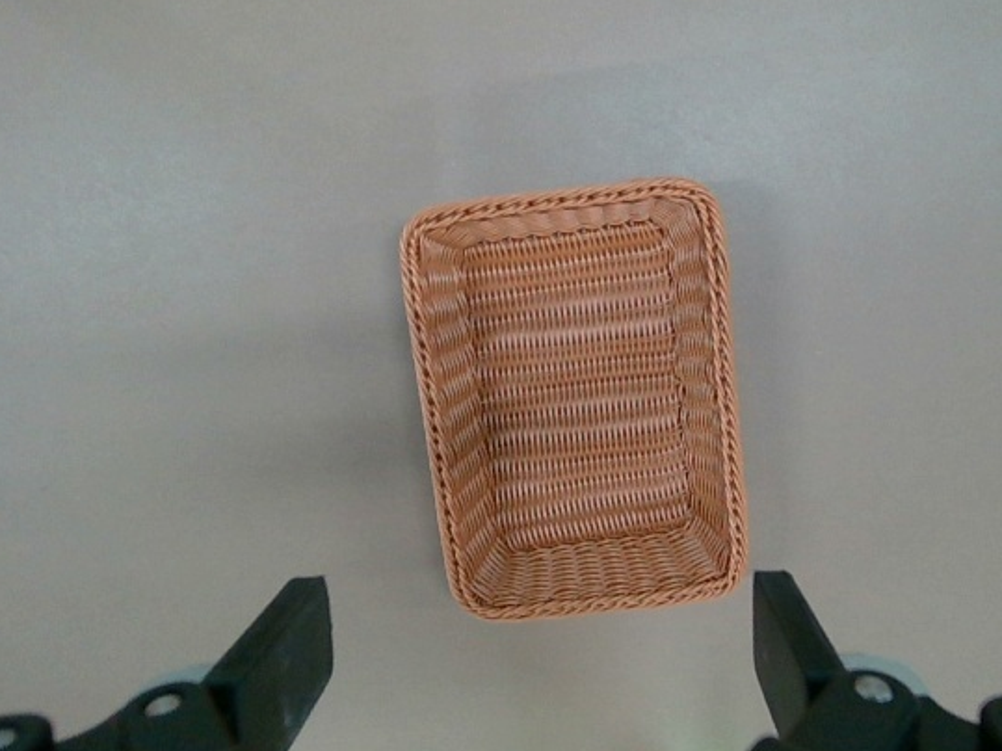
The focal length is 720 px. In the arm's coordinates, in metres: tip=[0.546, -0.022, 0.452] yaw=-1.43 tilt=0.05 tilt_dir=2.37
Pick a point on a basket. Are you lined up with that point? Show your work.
Basket: at (577, 396)
Spot straight below the gripper: (593, 318)
Gap right in the image: about -0.014 m
Gap up in the image: about -0.067 m
Image right, in the arm's axes = (cos(yaw), sin(yaw)) = (cos(-1.43), sin(-1.43)) = (0.140, -0.990)
Image up, in the arm's axes = (-sin(yaw), cos(yaw)) = (0.990, 0.140)
Move = gap right * image right + gap up * image up = -0.014 * (0.140, -0.990) + (-0.067) * (0.990, 0.140) = (-0.068, 0.004) m
Goal = tip + move = (0.546, -0.022) + (-0.068, 0.004) = (0.478, -0.018) m
Length of the move = sqrt((-0.068)^2 + 0.004^2) = 0.068 m
Lined up (within 0.02 m)? 0.068 >= 0.02, so no
